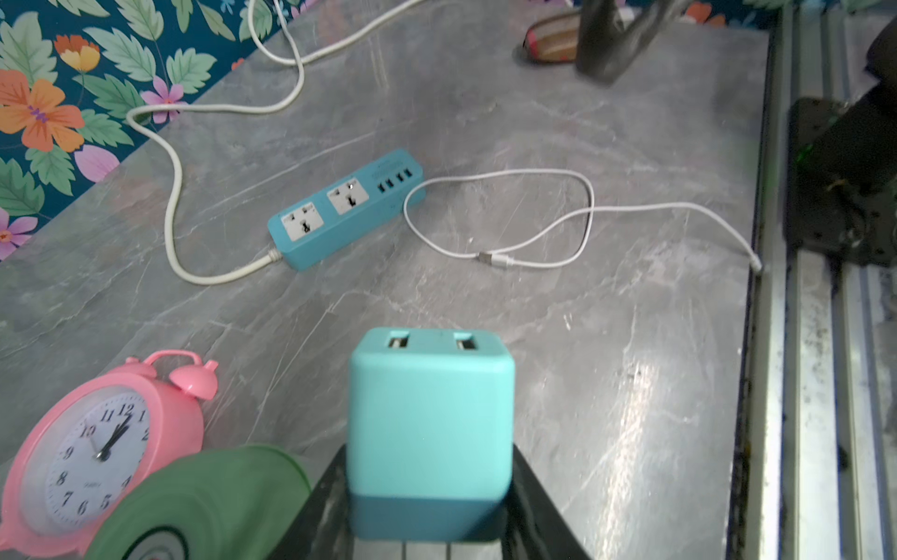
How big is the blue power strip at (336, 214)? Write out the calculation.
Real span ≈ 15.9 cm
Edges: (277, 249), (421, 167)
Span in pixels = √((421 - 277)² + (249 - 167)²) = 166 px
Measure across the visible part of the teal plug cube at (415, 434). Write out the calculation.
Real span ≈ 3.8 cm
Edges: (348, 432), (512, 437)
Span in pixels = √((512 - 348)² + (437 - 432)²) = 164 px
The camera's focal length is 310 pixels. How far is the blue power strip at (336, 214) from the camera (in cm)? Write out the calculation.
Depth = focal length · real span / span in pixels = 310 · 15.9 / 166 = 29.7 cm
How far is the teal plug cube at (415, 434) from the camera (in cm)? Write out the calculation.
Depth = focal length · real span / span in pixels = 310 · 3.8 / 164 = 7.2 cm
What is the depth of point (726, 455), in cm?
21.1
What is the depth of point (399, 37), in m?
0.517
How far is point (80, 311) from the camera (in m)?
0.315
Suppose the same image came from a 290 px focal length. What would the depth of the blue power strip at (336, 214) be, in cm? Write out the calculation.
Depth = focal length · real span / span in pixels = 290 · 15.9 / 166 = 27.8 cm
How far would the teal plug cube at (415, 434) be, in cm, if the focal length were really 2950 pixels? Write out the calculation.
Depth = focal length · real span / span in pixels = 2950 · 3.8 / 164 = 68.4 cm
